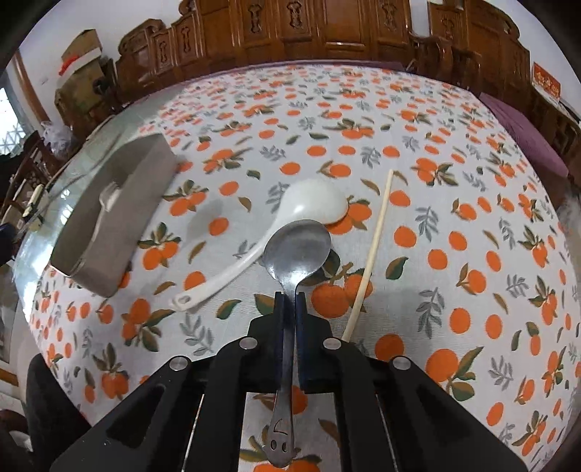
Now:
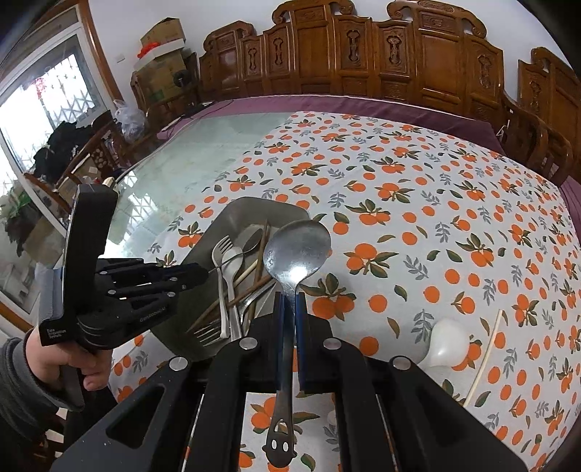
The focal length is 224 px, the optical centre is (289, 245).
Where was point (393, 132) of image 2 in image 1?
[274, 74]
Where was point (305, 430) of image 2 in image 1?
[163, 332]
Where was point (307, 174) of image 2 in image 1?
[186, 121]
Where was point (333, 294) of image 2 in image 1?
[188, 194]
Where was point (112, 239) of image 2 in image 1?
[44, 235]
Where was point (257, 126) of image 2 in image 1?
[157, 104]
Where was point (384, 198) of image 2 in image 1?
[248, 116]
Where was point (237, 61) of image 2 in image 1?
[149, 57]
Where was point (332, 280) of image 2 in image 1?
[189, 184]
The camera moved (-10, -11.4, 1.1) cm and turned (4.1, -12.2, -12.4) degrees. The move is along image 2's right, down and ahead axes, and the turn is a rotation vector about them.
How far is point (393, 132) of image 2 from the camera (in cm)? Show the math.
Match in image 1: (274, 74)
Lens distortion: too large to triangulate
Estimated depth ≈ 44.6 cm
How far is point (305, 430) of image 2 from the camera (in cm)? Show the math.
Match in image 1: (163, 332)
Lens distortion: too large to triangulate
Estimated depth ≈ 15.9 cm
